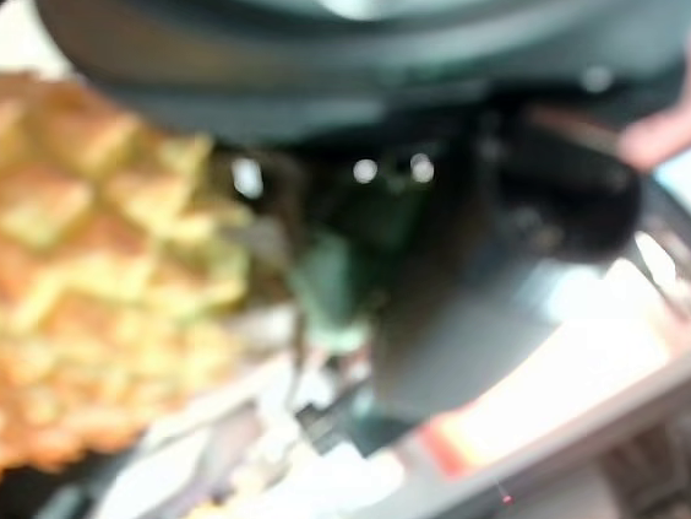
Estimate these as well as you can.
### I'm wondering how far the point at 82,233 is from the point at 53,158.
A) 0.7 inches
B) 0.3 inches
A

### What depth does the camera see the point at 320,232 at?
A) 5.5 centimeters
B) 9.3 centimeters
B

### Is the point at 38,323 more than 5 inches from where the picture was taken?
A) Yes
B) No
B

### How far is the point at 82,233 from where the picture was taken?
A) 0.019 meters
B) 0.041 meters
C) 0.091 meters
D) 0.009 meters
C

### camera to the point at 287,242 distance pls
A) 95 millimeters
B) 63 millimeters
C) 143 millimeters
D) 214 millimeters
A

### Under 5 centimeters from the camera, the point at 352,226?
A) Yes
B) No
B

